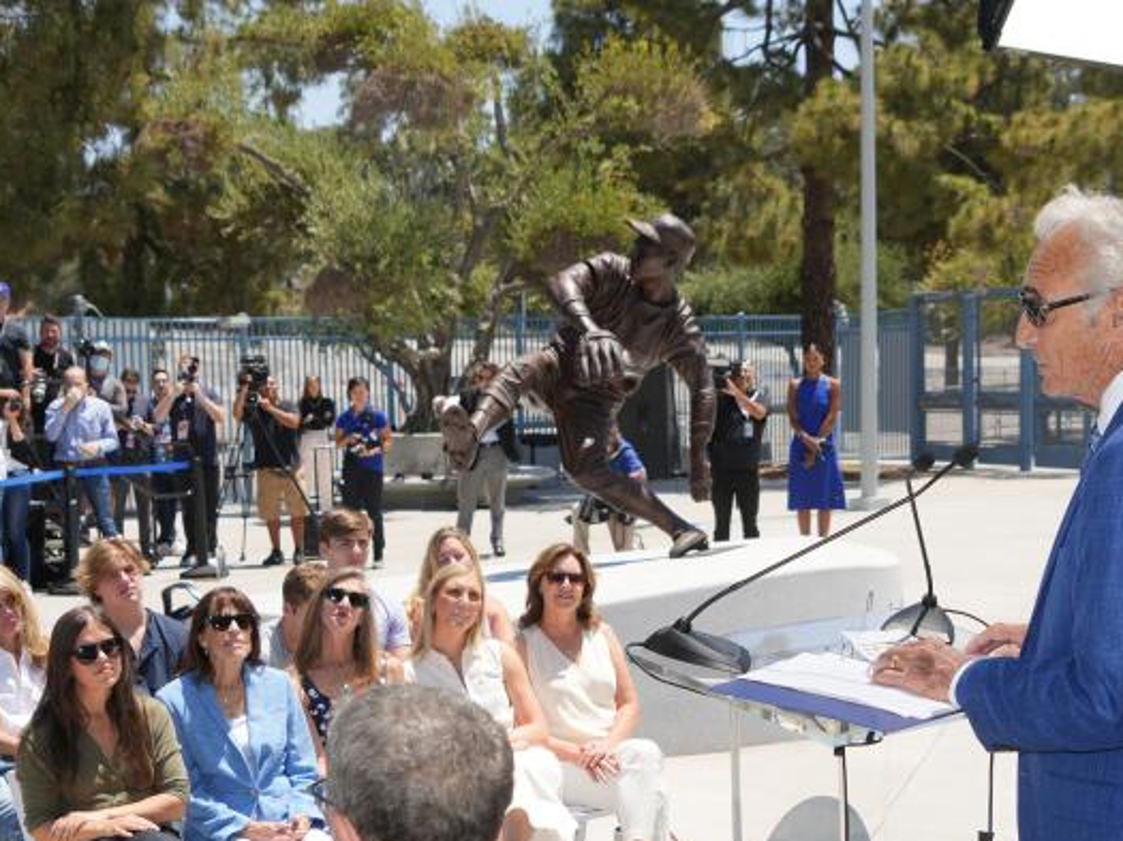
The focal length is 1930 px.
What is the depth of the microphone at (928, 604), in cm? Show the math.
Edge pixels: (962, 446), (931, 636)
Actual span across the line of sight: about 38.1 cm
Span in the image = sqrt((962 - 931)^2 + (636 - 446)^2) = 193 px
Depth = focal length * actual span / span in the image = 1930 * 38.1 / 193 = 381.0 cm
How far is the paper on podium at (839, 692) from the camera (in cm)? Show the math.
Edge pixels: (752, 669), (954, 714)
Actual span across the line of sight: about 32.8 cm
Span in the image = sqrt((954 - 752)^2 + (714 - 669)^2) = 207 px
Depth = focal length * actual span / span in the image = 1930 * 32.8 / 207 = 305.8 cm
